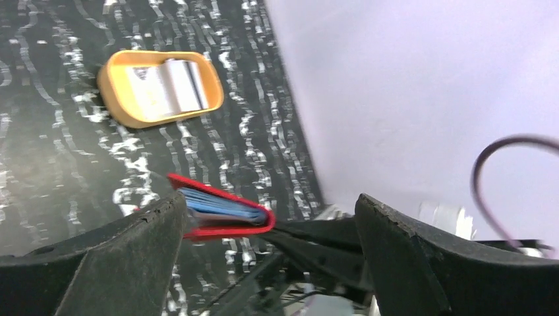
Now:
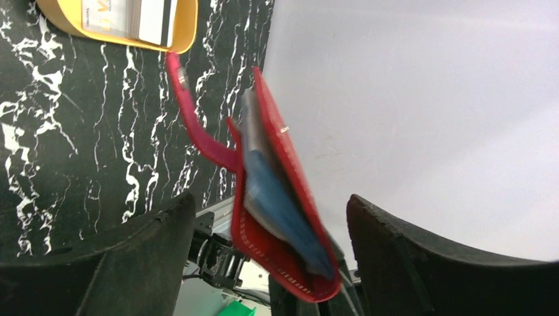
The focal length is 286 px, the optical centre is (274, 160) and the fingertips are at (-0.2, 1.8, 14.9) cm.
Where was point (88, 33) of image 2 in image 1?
[150, 122]
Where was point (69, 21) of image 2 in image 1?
[137, 119]
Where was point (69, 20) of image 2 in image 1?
[137, 118]
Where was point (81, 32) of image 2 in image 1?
[146, 123]
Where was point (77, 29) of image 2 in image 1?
[141, 120]
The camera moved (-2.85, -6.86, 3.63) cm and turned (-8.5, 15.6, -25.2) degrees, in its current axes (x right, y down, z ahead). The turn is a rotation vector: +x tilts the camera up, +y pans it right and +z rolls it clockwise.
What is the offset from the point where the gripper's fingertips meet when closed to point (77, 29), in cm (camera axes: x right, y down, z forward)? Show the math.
Match in image 1: (141, 120)
Lens distortion: small
Without the rotation = (141, 120) rotated by (8.5, -15.6, 25.2) degrees = (72, -21)
Disparity in y = -21 - 29 = -50 px
Pixels from centre = -21 - 160 = -181 px
Depth = (focal length × move down - pixels from centre × move ahead) / disparity = (286 × (-6.86) - (-181) × 3.63) / (-50) = (-1961.96 - (-657.03)) / (-50) = -1304.93 / (-50) = 26.1 cm
Right of the camera ≈ -18.3 cm
Down from the camera ≈ -12.1 cm
Offset = (right, down, depth) - fingertips = (-18.3, -12.1, 26.1) - (-0.2, 1.8, 14.9) = (-18.1, -13.9, 11.2) cm
If I closed now, would that point be between the fingertips? no
